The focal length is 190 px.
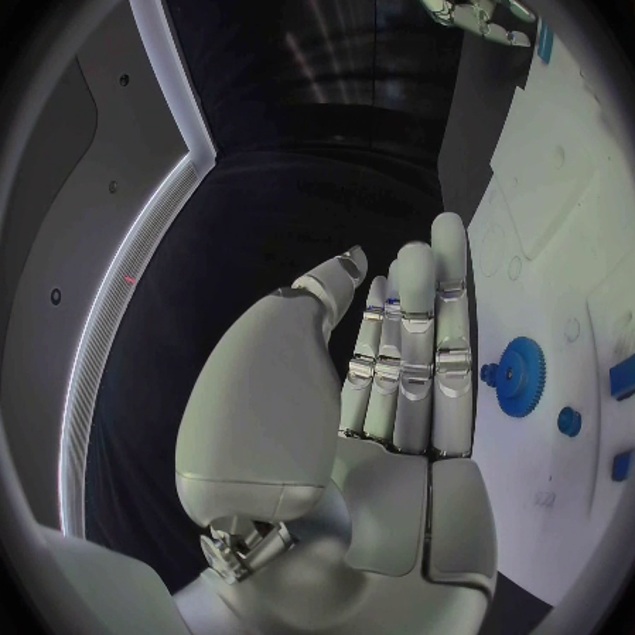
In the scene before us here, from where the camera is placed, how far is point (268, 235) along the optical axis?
80.5cm

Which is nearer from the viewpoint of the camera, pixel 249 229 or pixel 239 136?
pixel 249 229

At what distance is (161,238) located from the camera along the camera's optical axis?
3.294ft

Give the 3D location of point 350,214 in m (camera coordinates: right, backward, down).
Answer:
(0.136, -0.770, -0.353)

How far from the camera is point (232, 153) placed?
117.6 cm

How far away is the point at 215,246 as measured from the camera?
0.853 m

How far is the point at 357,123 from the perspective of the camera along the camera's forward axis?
0.838 m

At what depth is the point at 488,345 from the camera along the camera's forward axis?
186 millimetres

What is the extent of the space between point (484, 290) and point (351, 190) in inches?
29.77

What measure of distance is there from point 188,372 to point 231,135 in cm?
127.6

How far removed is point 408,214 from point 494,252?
2.060 feet

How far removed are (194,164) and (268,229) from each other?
3.011ft

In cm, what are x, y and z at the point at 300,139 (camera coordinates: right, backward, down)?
(-11.2, -100.4, -88.4)

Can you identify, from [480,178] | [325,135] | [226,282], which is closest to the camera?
[480,178]

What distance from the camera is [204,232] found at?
91.2 cm

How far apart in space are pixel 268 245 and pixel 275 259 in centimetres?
7.7

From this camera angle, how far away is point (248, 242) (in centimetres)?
81.4

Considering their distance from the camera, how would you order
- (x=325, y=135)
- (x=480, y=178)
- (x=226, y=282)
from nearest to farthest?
(x=480, y=178) → (x=226, y=282) → (x=325, y=135)

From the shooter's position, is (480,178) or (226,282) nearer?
(480,178)

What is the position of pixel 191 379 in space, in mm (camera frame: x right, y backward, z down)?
(-493, -646, 190)

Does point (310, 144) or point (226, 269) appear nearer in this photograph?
point (226, 269)

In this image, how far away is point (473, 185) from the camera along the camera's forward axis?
0.263 metres

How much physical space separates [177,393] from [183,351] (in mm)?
143
